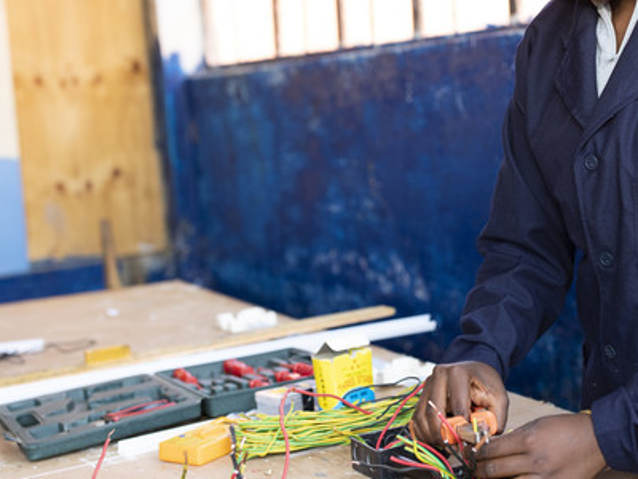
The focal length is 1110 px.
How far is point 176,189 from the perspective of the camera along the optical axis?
17.2 ft

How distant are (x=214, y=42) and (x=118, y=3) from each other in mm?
540

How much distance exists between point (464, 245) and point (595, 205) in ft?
5.27

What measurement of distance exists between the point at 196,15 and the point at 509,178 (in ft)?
11.5

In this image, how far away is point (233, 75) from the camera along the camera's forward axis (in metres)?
4.60

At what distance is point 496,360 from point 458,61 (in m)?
1.55

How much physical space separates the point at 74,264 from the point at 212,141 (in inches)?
35.1

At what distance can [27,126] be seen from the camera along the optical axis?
201 inches

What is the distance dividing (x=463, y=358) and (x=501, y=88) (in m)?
1.35

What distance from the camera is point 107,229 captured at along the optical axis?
511 cm

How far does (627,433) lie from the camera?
1.29 metres

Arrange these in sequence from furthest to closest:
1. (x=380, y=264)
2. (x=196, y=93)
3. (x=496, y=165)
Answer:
(x=196, y=93)
(x=380, y=264)
(x=496, y=165)

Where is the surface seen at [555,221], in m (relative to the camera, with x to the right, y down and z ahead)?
(0.38, -0.03, 1.77)

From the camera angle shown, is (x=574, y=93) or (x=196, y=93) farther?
(x=196, y=93)

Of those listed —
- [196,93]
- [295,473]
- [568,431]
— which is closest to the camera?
[568,431]

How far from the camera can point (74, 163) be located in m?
5.21

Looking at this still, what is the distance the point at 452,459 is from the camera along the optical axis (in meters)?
1.44

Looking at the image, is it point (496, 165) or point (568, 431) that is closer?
point (568, 431)

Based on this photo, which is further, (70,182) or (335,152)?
(70,182)

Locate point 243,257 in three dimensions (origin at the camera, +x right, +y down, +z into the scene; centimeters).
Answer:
(-32, 8, 475)

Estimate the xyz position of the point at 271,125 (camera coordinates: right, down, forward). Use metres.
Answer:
(-0.18, -0.44, 4.30)

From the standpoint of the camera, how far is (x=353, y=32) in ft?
12.4

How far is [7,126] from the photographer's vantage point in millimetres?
5028
